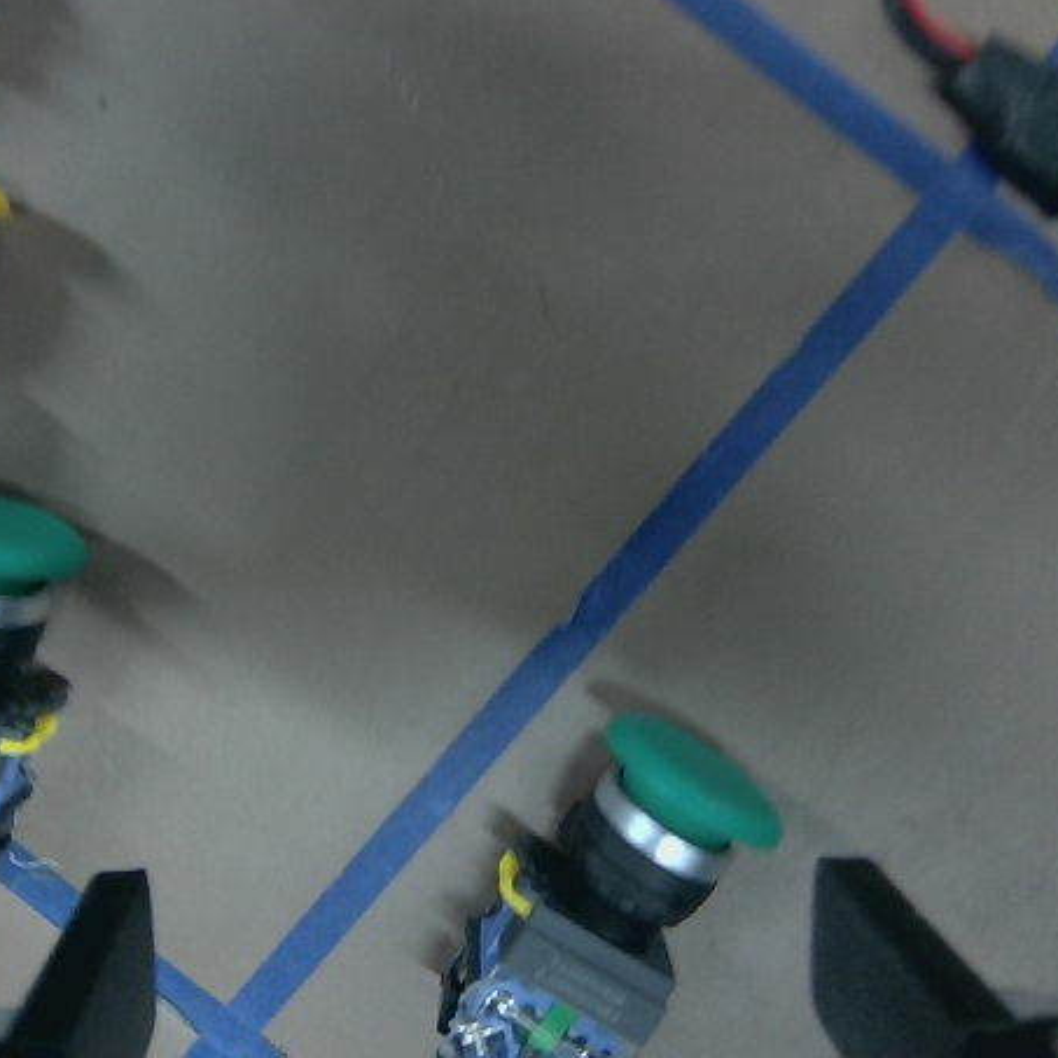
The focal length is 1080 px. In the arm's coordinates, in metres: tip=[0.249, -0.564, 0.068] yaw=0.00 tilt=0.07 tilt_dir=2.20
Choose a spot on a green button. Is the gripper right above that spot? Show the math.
Green button: pixel (680, 778)
Going straight down, the gripper lands at: (463, 744)
Gap right in the picture ≈ 0.040 m
Gap up in the picture ≈ 0.003 m
Picture right, in the arm's axes = (cos(yaw), sin(yaw)) = (cos(0.00), sin(0.00)) = (1.000, 0.000)
Picture up, in the arm's axes = (-sin(yaw), cos(yaw)) = (0.000, 1.000)
Move = gap right × picture right + gap up × picture up = 0.040 × (1.000, 0.000) + 0.003 × (0.000, 1.000) = (0.040, 0.003) m
Goal = tip + move = (0.249, -0.564) + (0.040, 0.003) = (0.289, -0.561) m
Distance to move = √(0.040² + 0.003²) = 0.040 m
Lined up (within 0.02 m)? 0.040 ≥ 0.02, so no
